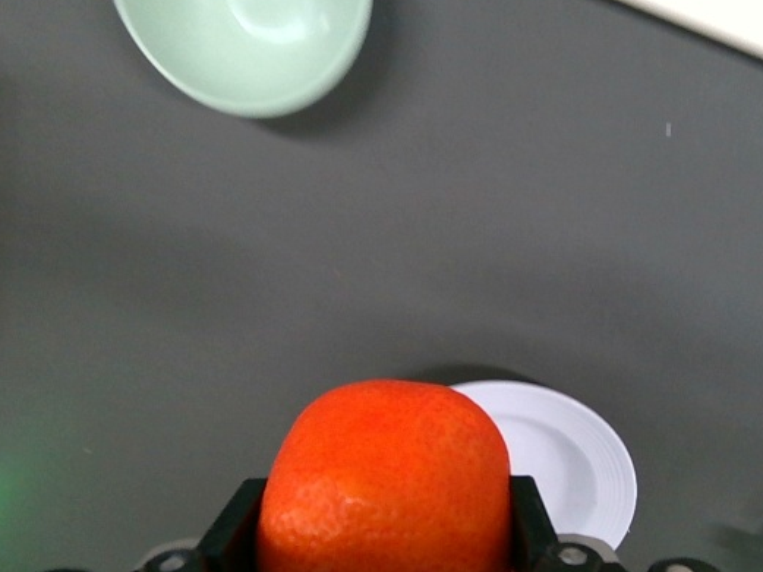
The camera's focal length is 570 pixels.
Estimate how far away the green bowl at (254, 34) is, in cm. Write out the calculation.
Actual size ≈ 12.6 cm
Opposite edges: (132, 35), (365, 35)
Size in the image = 365 - 132 = 233 px
Depth = focal length * actual size / size in the image = 570 * 12.6 / 233 = 30.8 cm
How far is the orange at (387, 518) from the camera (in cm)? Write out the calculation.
Actual size ≈ 5.9 cm
Opposite edges: (259, 518), (508, 518)
Size in the image = 508 - 259 = 249 px
Depth = focal length * actual size / size in the image = 570 * 5.9 / 249 = 13.5 cm
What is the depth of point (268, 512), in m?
0.133
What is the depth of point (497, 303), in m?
0.411
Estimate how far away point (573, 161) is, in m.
0.369
